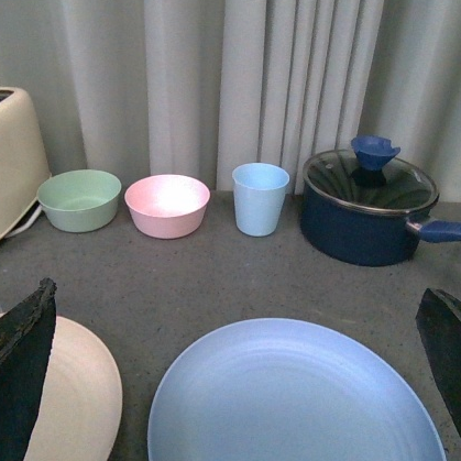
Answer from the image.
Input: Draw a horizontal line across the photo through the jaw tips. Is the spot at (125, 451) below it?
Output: yes
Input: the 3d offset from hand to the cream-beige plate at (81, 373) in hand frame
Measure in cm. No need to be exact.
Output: 11 cm left, 26 cm down, 18 cm forward
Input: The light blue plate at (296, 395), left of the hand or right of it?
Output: right
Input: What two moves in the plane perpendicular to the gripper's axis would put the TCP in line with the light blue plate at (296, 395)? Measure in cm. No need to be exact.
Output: 8 cm right, 27 cm down
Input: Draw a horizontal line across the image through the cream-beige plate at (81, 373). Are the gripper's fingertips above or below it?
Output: above
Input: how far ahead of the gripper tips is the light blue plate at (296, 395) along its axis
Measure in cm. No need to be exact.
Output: roughly 17 cm
